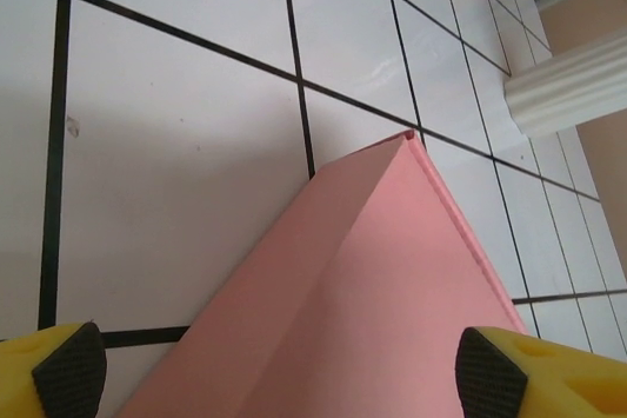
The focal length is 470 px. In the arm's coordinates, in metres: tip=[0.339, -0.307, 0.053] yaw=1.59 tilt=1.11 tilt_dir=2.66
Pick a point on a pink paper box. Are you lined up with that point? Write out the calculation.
Pink paper box: pixel (319, 355)
Where the gripper would land if it went straight down: (196, 355)
Error right in the image ≈ 0.011 m
Error up in the image ≈ 0.000 m
Image right, in the arm's axes = (cos(yaw), sin(yaw)) = (cos(1.59), sin(1.59)) = (-0.019, 1.000)
Image up, in the arm's axes = (-sin(yaw), cos(yaw)) = (-1.000, -0.019)
Move = error right * image right + error up * image up = 0.011 * (-0.019, 1.000) + 0.000 * (-1.000, -0.019) = (0.000, 0.011) m
Target = tip + move = (0.339, -0.307) + (0.000, 0.011) = (0.339, -0.296) m
Distance to move = sqrt(0.000^2 + 0.011^2) = 0.011 m
Lined up (within 0.02 m)? 0.011 < 0.02, so yes
